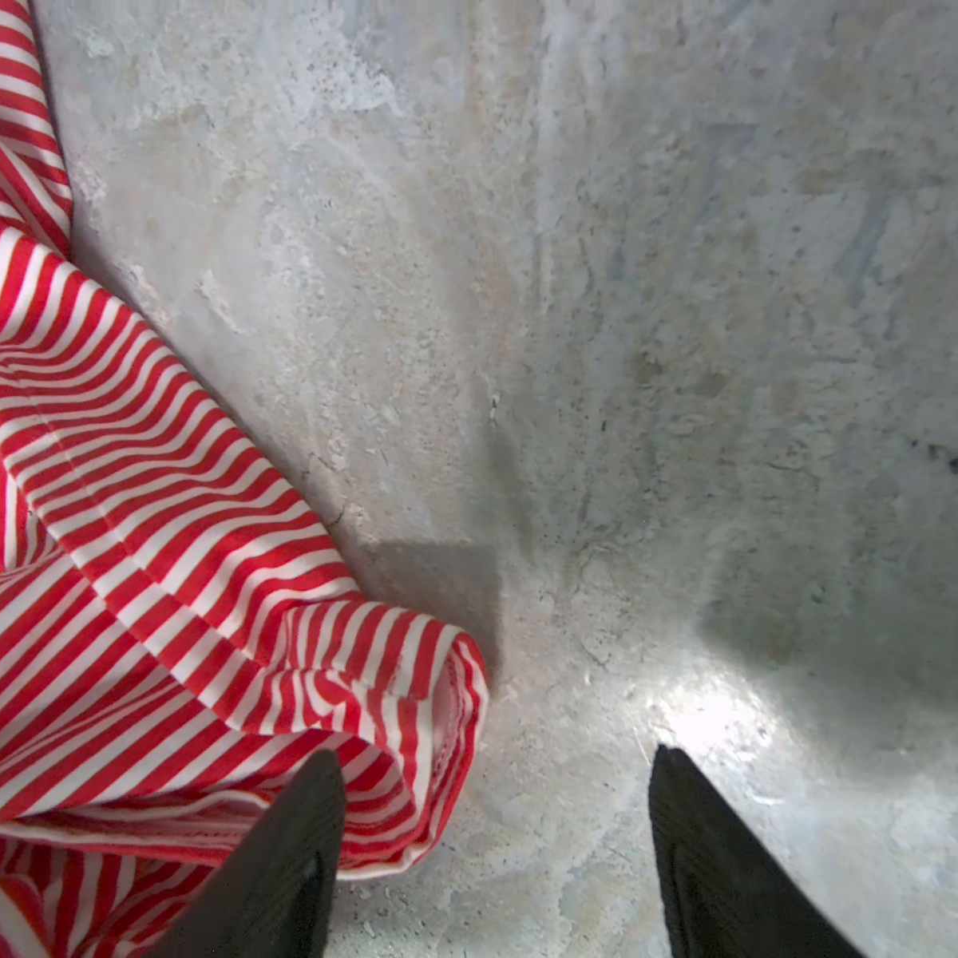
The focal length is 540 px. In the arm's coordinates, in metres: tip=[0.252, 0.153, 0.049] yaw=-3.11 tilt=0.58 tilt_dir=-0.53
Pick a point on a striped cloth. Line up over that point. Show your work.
Striped cloth: pixel (150, 686)
Spot straight below the gripper: (572, 663)
Error right in the picture ≈ -0.111 m
Error up in the picture ≈ -0.017 m
Picture right, in the arm's axes = (cos(yaw), sin(yaw)) = (cos(-3.11), sin(-3.11)) = (-1.000, -0.032)
Picture up, in the arm's axes = (-sin(yaw), cos(yaw)) = (0.032, -1.000)
Move = error right * picture right + error up * picture up = -0.111 * (-1.000, -0.032) + (-0.017) * (0.032, -1.000) = (0.110, 0.021) m
Goal = tip + move = (0.252, 0.153) + (0.110, 0.021) = (0.362, 0.174) m
Length of the move = sqrt(0.110^2 + 0.021^2) = 0.112 m
Already lined up (within 0.02 m)? 0.112 >= 0.02, so no
